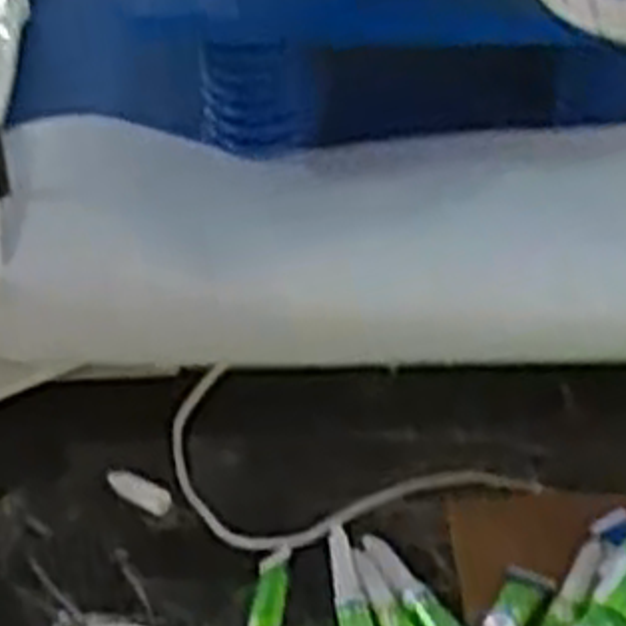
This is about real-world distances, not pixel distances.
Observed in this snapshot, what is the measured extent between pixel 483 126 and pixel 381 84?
4.6 centimetres

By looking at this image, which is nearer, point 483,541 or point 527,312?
point 527,312

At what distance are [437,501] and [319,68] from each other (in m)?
0.213

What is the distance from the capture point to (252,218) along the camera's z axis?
537 mm

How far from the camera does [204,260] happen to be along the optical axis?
20.83 inches

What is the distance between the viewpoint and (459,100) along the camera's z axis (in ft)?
1.839

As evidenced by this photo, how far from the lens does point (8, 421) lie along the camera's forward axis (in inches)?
27.24

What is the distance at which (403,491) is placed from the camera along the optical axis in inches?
25.58

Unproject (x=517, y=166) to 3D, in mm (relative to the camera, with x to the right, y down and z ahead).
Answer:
(78, -56, 548)

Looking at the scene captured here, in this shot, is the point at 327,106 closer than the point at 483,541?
Yes

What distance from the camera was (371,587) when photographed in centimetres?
61.0

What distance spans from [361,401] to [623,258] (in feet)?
0.667

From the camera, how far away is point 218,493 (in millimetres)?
665

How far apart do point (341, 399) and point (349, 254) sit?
0.183m

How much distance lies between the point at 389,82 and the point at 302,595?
0.221 m

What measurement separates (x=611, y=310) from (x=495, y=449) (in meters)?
0.179

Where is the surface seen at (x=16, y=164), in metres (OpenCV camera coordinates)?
(-0.113, -0.057, 0.541)

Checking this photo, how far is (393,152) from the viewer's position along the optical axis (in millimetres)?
564

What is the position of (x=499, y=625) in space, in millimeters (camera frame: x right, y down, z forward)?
(74, 125, 580)

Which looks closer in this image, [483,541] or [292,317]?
[292,317]

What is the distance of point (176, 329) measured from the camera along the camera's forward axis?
0.536m
